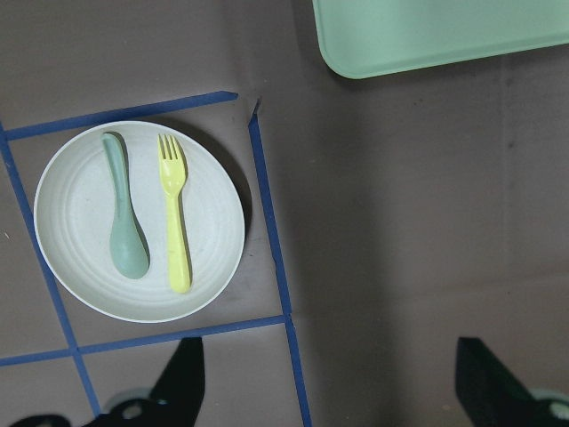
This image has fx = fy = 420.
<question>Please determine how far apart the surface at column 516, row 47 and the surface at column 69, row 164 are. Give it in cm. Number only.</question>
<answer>43.5</answer>
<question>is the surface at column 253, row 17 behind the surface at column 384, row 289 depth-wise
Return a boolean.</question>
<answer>false</answer>
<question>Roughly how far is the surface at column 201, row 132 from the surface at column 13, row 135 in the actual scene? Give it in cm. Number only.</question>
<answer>18.1</answer>
